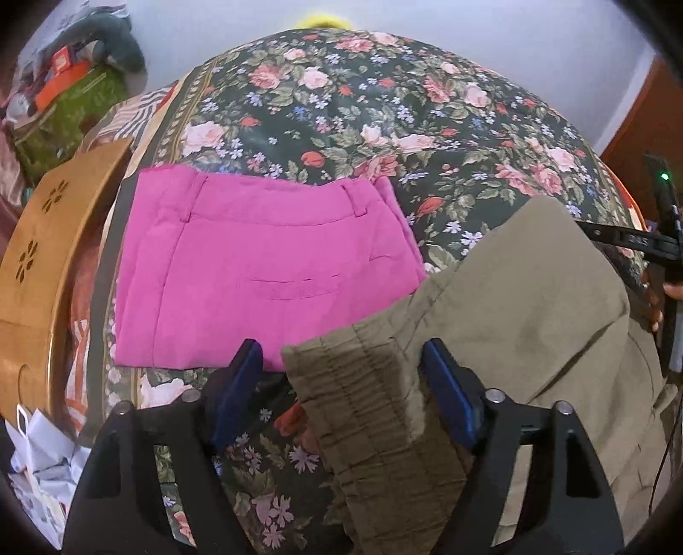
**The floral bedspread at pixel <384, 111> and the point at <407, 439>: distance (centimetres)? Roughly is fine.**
36 centimetres

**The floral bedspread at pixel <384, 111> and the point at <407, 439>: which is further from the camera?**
The floral bedspread at pixel <384, 111>

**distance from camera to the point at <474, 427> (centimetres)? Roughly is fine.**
6 centimetres

